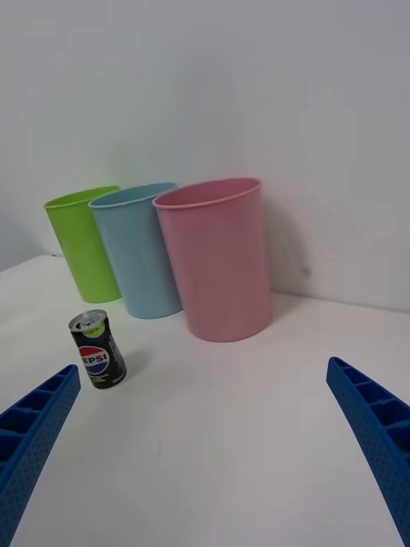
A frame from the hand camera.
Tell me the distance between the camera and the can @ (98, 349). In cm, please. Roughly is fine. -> about 45 centimetres
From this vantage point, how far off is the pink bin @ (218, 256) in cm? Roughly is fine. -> about 46 centimetres
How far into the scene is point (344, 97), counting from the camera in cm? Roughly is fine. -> about 44 centimetres
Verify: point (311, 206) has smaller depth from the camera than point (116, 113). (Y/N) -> Y
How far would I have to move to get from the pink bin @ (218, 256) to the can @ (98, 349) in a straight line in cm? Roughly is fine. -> about 20 centimetres
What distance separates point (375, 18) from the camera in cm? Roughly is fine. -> about 38 centimetres
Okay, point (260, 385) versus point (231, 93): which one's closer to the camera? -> point (260, 385)
